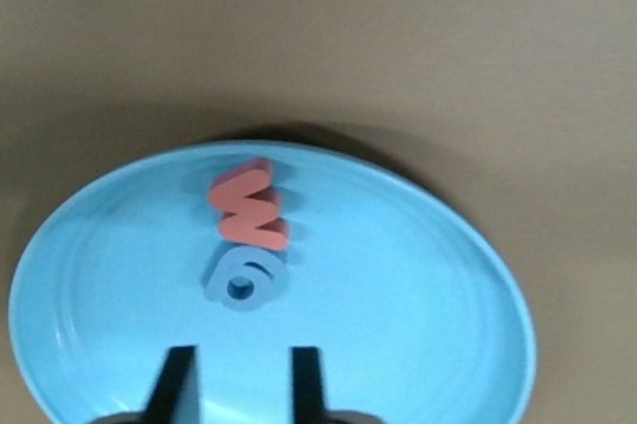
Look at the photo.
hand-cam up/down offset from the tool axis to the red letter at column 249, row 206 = 3.0 cm up
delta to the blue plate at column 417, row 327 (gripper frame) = 6.3 cm to the right / 2.3 cm down / 8.9 cm forward
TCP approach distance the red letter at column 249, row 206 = 6.7 cm
